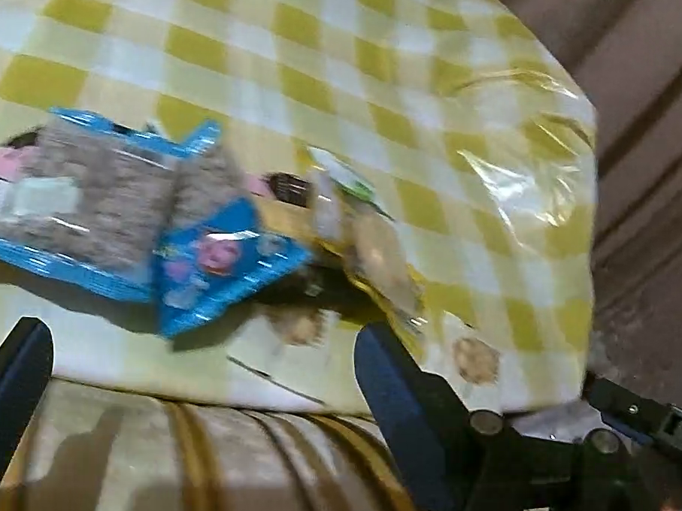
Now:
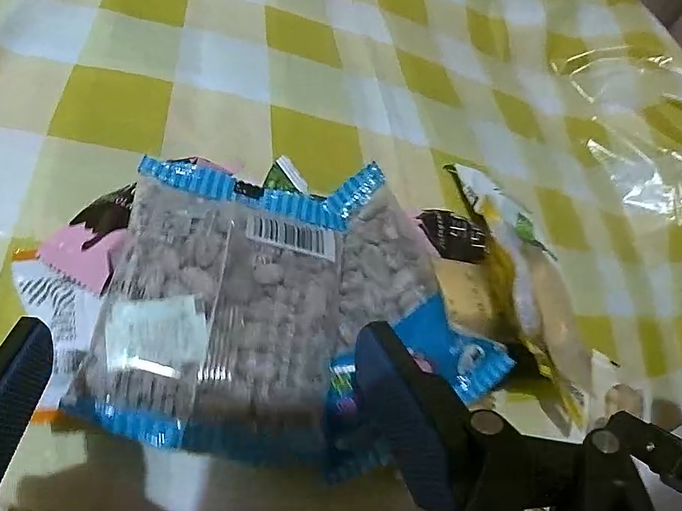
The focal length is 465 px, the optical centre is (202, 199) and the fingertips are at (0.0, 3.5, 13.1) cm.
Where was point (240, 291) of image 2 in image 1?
[103, 180]
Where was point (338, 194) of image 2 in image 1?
[189, 141]
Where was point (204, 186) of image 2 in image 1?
[91, 123]
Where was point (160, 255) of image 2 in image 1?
[54, 153]
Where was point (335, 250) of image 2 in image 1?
[176, 167]
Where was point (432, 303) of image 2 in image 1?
[244, 205]
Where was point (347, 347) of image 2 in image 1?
[178, 231]
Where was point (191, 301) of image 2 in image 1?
[70, 180]
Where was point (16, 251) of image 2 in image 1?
out of view
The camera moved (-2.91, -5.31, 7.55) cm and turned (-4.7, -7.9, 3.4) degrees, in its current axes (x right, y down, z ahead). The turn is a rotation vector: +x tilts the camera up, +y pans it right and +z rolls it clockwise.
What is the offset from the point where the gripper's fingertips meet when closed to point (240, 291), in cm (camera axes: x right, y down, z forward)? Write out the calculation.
In image 1: (103, 180)
Lens distortion: small
Without the rotation = (103, 180) rotated by (4.7, 7.9, -3.4) degrees = (166, 146)
Shift in y = 146 - 291 = -145 px
Pixels from centre = 146 - 199 = -53 px
Depth = (focal length · move down - pixels from centre · move ahead) / shift = (465 · (-5.31) - (-53) · 7.55) / (-145) = (-2469.15 - (-400.15)) / (-145) = -2069 / (-145) = 14.3 cm
Right of the camera = (x - centre x) · depth / focal length = (240 - 202) · 14.3 / 465 = 1.2 cm
Down from the camera = (y - centre y) · depth / focal length = (291 - 199) · 14.3 / 465 = 2.8 cm
From the fingertips = (right, down, depth) - fingertips = (1.2, 2.8, 14.3) - (0.0, 3.5, 13.1) = (1.2, -0.7, 1.2) cm
Between the fingers? maybe
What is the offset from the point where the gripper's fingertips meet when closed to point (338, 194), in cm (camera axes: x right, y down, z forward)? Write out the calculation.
In image 1: (189, 141)
Lens distortion: small
Without the rotation = (189, 141) rotated by (4.7, 7.9, -3.4) degrees = (249, 100)
Shift in y = 100 - 194 = -94 px
Pixels from centre = 100 - 199 = -99 px
Depth = (focal length · move down - pixels from centre · move ahead) / shift = (465 · (-5.31) - (-99) · 7.55) / (-94) = (-2469.15 - (-747.45)) / (-94) = -1721.7 / (-94) = 18.3 cm
Right of the camera = (x - centre x) · depth / focal length = (338 - 202) · 18.3 / 465 = 5.4 cm
Down from the camera = (y - centre y) · depth / focal length = (194 - 199) · 18.3 / 465 = -0.2 cm
From the fingertips = (right, down, depth) - fingertips = (5.4, -0.2, 18.3) - (0.0, 3.5, 13.1) = (5.4, -3.7, 5.2) cm
Between the fingers? no
